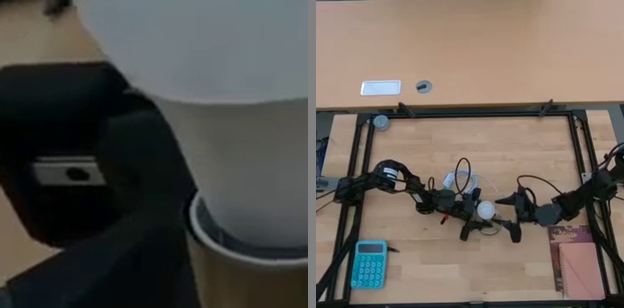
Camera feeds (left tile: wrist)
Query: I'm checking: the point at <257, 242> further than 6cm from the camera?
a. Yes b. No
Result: a. Yes
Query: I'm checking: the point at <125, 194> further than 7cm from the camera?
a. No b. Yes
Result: b. Yes
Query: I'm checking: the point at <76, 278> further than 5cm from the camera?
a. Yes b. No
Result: a. Yes
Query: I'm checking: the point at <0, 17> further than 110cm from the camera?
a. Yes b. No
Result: b. No
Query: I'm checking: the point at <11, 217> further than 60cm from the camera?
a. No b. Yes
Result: a. No
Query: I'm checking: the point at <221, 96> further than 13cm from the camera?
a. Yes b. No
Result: b. No
